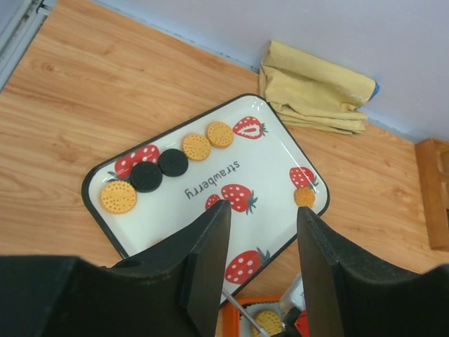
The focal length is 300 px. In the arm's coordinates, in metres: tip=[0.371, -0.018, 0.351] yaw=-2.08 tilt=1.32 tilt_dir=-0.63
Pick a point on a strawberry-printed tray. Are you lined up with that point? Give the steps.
Strawberry-printed tray: pixel (250, 173)
Spot straight below the gripper: (168, 270)
Offset right in the picture ≈ 0.119 m
Offset up in the picture ≈ 0.169 m
Picture right, in the arm's axes = (cos(yaw), sin(yaw)) = (cos(-2.08), sin(-2.08)) = (-0.487, -0.873)
Picture up, in the arm's axes = (-sin(yaw), cos(yaw)) = (0.873, -0.487)
Move = offset right * picture right + offset up * picture up = 0.119 * (-0.487, -0.873) + 0.169 * (0.873, -0.487) = (0.090, -0.186) m
Goal = tip + move = (0.371, -0.018) + (0.090, -0.186) = (0.461, -0.204) m
Length of the move = sqrt(0.090^2 + (-0.186)^2) = 0.207 m
Lined up (within 0.02 m)? 0.207 >= 0.02, so no
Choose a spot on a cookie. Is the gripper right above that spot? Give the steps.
Cookie: pixel (118, 193)
Spot straight below the gripper: (168, 270)
Offset right in the picture ≈ -0.083 m
Offset up in the picture ≈ 0.097 m
Picture right, in the arm's axes = (cos(yaw), sin(yaw)) = (cos(-2.08), sin(-2.08)) = (-0.487, -0.873)
Picture up, in the arm's axes = (-sin(yaw), cos(yaw)) = (0.873, -0.487)
Move = offset right * picture right + offset up * picture up = -0.083 * (-0.487, -0.873) + 0.097 * (0.873, -0.487) = (0.125, 0.025) m
Goal = tip + move = (0.371, -0.018) + (0.125, 0.025) = (0.496, 0.007) m
Length of the move = sqrt(0.125^2 + 0.025^2) = 0.127 m
Lined up (within 0.02 m)? 0.127 >= 0.02, so no
